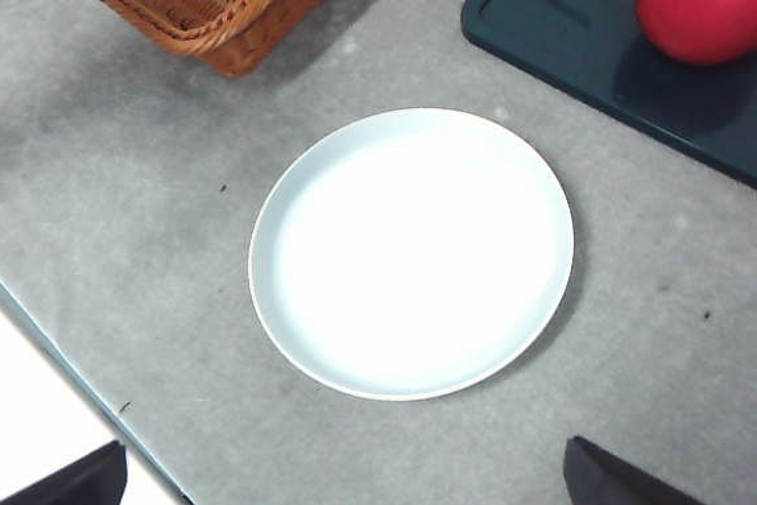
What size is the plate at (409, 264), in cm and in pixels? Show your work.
True size: about 18.4 cm
Edge pixels: (249, 255), (571, 255)
Size in pixels = 571 - 249 = 322 px
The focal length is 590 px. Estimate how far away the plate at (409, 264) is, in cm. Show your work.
Depth = focal length * true size / size in pixels = 590 * 18.4 / 322 = 33.7 cm
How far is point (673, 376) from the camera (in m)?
0.299
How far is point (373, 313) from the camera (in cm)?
34.5
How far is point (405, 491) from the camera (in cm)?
30.9
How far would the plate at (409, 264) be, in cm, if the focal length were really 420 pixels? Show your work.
Depth = focal length * true size / size in pixels = 420 * 18.4 / 322 = 24.0 cm
